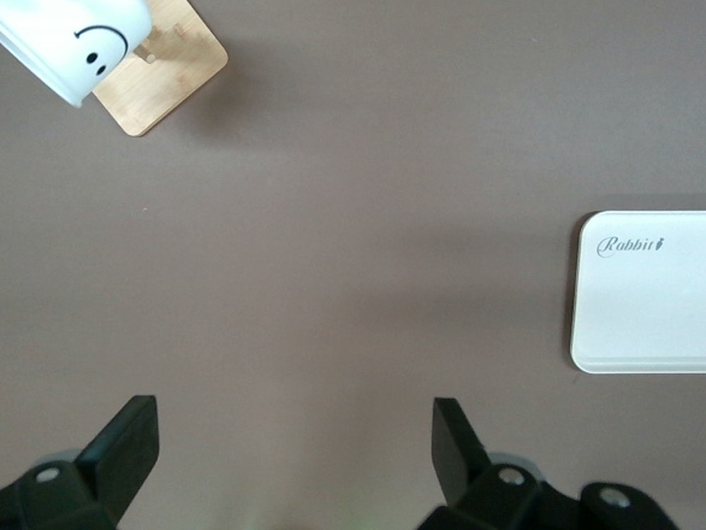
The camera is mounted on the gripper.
Q: State the lateral offset of the cup @ (x=71, y=30) with respect to the gripper tips. In cm, please. Tell me briefly.
A: Estimate: 15.4 cm left.
Q: How far is the cup @ (x=71, y=30) in front of your fingers, counting only the gripper's forward direction? In cm, please. Tell me briefly.
A: About 15.2 cm along the axis.
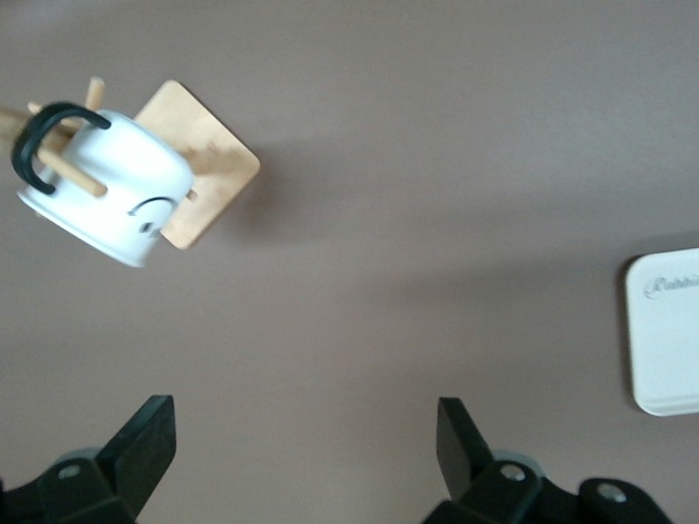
Q: State the lateral offset of the black handle @ (x=25, y=147) with respect to the gripper tips. In cm, please. Tell me briefly.
A: Estimate: 17.8 cm left.
Q: How far is the black handle @ (x=25, y=147) in front of your fingers, counting only the gripper's forward direction? In cm, please. Tell me briefly.
A: About 11.5 cm along the axis.
